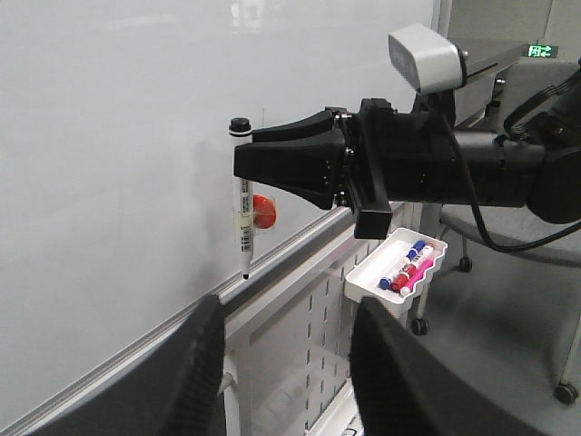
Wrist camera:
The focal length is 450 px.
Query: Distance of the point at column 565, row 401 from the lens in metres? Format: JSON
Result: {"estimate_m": 1.292}
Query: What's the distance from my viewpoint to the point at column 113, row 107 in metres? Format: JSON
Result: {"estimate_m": 0.257}
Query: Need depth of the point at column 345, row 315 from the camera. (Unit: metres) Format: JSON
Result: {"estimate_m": 0.661}
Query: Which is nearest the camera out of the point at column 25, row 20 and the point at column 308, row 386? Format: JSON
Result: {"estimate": "point at column 25, row 20"}
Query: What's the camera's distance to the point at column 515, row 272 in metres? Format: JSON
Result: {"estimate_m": 1.914}
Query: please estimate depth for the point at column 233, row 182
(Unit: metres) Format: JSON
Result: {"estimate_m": 0.311}
